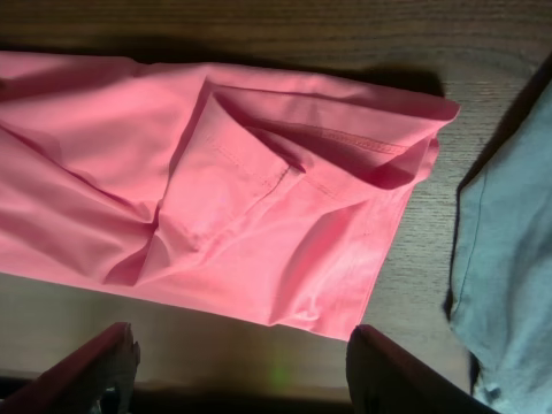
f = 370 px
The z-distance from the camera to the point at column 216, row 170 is 19.2 centimeters.
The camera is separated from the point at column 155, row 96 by 18.1 centimeters.
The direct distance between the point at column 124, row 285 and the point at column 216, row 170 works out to 10.5 centimeters.
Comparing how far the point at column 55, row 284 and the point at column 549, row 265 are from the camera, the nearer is the point at column 549, row 265.
